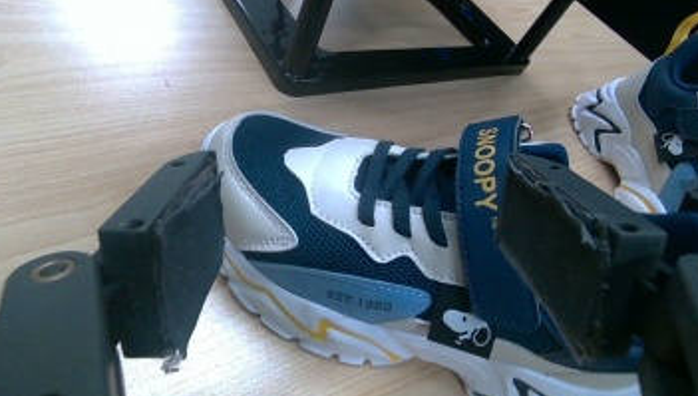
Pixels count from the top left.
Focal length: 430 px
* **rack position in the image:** (390, 38)
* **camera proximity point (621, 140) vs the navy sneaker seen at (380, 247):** navy sneaker seen at (380, 247)
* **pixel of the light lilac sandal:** Not in this picture
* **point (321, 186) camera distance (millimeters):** 170
